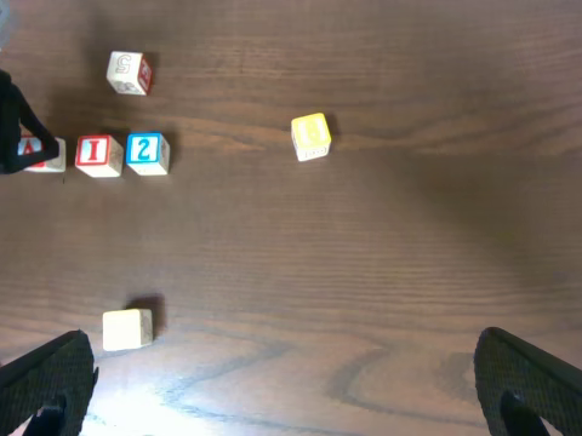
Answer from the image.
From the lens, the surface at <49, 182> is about 0.372 m away.
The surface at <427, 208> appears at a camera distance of 0.367 m.
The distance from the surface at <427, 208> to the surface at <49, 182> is 0.362 m.
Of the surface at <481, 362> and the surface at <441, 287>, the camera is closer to the surface at <481, 362>.
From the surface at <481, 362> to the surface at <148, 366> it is 0.308 m.
